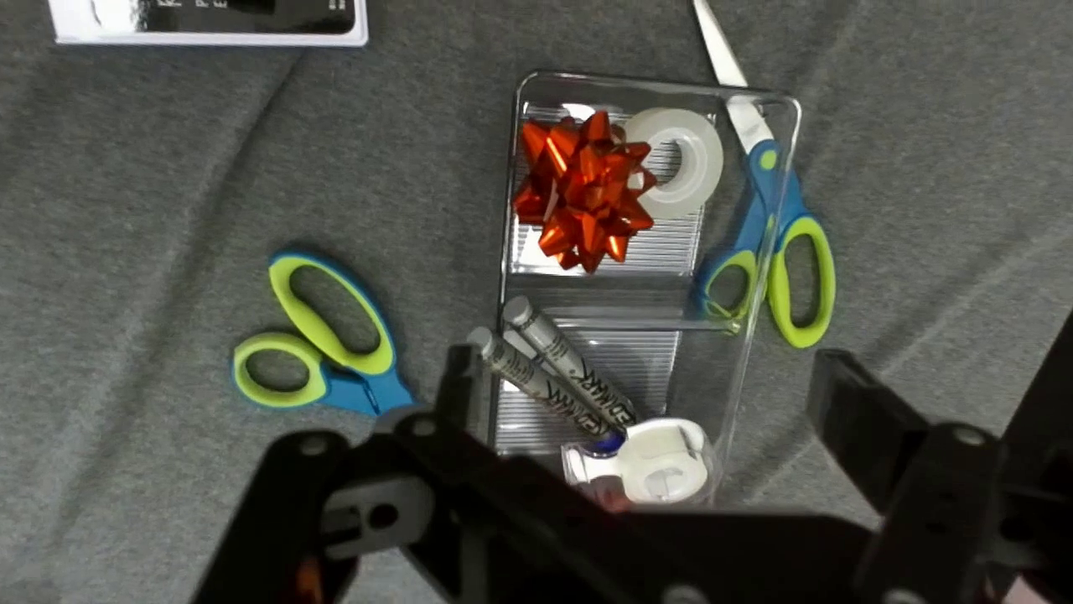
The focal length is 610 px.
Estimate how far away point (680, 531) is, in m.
0.090
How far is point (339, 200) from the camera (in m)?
0.299
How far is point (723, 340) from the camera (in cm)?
36.2
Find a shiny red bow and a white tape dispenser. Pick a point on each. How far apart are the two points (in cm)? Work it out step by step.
Shiny red bow: pixel (588, 194), depth: about 24.6 cm
White tape dispenser: pixel (666, 462), depth: about 32.1 cm
Gap in the image plane: about 13.5 cm
Depth gap = 32.1 - 24.6 = 7.5 cm
Straight-line distance = sqrt(gap in the image plane^2 + depth gap^2) = sqrt(13.5^2 + 7.5^2) = 15.4 cm
